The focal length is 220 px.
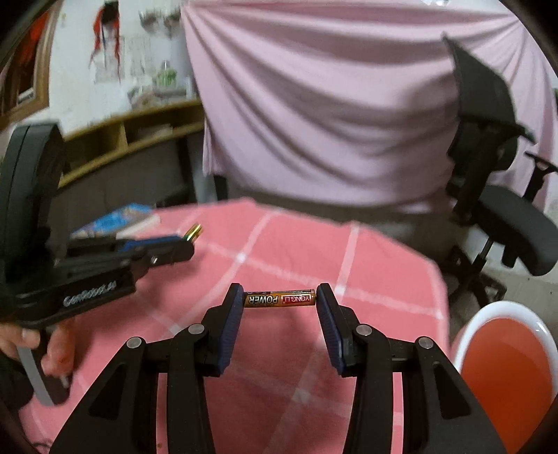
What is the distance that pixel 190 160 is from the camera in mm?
1264

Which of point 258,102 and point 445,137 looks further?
point 258,102

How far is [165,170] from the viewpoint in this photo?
117.8 centimetres

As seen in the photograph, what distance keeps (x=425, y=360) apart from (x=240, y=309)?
91 mm

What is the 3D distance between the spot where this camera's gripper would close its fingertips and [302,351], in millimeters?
51

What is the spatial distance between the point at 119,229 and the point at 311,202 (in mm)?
912

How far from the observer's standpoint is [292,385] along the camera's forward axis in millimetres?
113

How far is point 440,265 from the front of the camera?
84.3 centimetres

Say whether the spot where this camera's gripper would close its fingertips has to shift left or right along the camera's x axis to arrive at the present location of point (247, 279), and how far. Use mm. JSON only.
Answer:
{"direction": "left", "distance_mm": 29}

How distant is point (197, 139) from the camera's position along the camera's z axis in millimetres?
1153

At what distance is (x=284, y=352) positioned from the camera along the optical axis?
0.135 m

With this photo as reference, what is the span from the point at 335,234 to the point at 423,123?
0.752 m

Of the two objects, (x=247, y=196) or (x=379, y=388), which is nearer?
(x=379, y=388)

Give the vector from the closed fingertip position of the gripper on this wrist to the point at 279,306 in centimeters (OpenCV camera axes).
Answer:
(0.0, 0.5, -1.1)

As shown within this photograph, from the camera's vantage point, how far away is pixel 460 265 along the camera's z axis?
0.667 m

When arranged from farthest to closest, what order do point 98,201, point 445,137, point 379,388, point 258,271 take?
1. point 98,201
2. point 445,137
3. point 258,271
4. point 379,388

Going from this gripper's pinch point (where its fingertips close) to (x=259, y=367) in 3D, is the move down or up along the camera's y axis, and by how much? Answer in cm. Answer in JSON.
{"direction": "down", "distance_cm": 5.4}

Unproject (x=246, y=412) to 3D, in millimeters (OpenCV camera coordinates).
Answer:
(-18, 109, 95)

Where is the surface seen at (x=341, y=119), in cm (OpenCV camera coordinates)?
(25.7, -45.1, 74.0)

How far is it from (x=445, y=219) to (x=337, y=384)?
1066mm

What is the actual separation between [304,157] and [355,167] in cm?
22.2

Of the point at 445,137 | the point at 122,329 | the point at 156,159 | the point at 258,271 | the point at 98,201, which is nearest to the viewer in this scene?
the point at 122,329

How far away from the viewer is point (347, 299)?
17.3 centimetres

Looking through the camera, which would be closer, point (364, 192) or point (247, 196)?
point (364, 192)

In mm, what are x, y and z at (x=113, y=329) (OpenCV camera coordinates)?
(-143, 84, 133)

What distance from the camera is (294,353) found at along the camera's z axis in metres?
0.134
